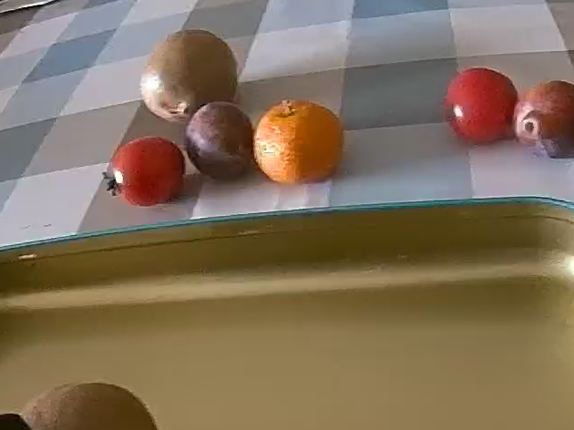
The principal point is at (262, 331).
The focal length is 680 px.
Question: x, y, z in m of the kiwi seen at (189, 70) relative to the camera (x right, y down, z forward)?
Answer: -0.052, -0.122, 0.339

